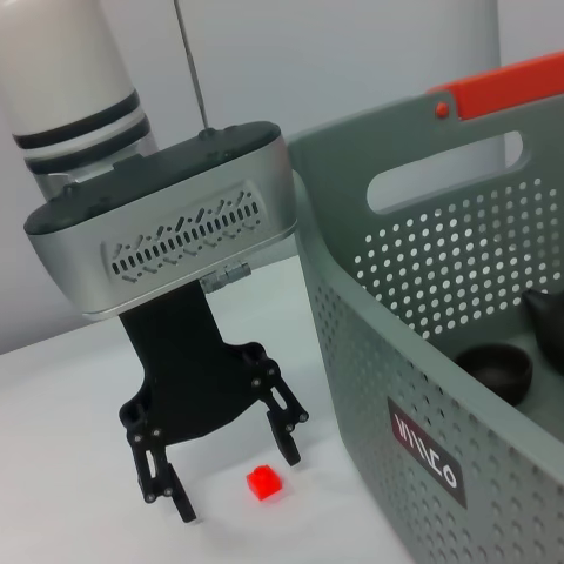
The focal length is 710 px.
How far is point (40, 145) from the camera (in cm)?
30.2
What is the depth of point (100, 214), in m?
0.28
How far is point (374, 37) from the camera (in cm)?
68.4
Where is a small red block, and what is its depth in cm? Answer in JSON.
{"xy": [264, 482], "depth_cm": 42.3}
